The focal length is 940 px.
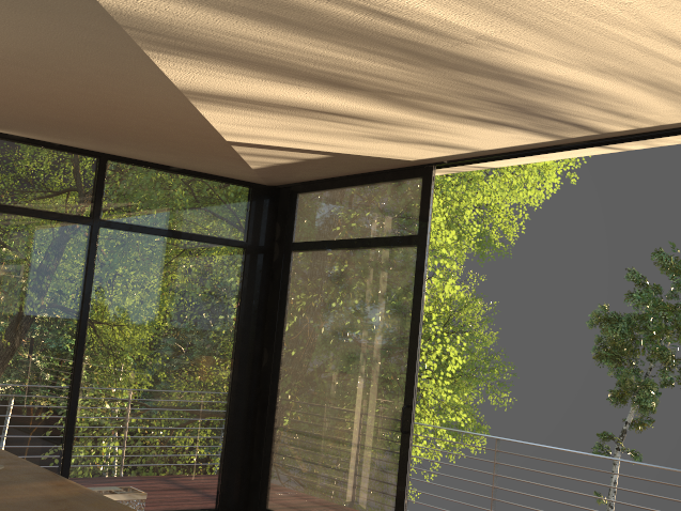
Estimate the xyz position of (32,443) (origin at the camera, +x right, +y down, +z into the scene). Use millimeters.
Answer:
(-1966, 1206, 6352)

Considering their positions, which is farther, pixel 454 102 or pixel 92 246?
pixel 92 246

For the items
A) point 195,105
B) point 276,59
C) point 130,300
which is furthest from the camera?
point 130,300

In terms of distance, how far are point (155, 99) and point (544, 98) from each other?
4.61ft

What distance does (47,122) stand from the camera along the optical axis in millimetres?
5045

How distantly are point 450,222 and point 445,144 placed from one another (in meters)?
11.6

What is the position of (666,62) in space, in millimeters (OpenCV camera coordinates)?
(983, -584, 2763)

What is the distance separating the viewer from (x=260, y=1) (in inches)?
80.8

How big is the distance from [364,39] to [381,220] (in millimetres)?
3824

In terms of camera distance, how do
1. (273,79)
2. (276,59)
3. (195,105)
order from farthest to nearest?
(195,105)
(273,79)
(276,59)

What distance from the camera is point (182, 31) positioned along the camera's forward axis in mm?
2321

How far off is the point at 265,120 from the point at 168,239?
3.22 m

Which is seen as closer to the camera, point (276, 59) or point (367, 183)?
point (276, 59)

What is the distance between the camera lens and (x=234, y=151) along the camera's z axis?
496 centimetres

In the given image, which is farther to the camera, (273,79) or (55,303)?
(55,303)

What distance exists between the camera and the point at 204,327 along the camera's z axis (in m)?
7.04

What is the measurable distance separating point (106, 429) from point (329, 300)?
68.1 inches

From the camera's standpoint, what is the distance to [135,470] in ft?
22.1

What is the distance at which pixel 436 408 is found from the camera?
18.9 metres

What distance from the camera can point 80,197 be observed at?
656 centimetres

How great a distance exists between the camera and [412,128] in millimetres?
4188

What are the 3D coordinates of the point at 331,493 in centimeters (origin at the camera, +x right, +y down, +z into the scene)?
(-5, 157, 628)

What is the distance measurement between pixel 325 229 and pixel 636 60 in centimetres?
417
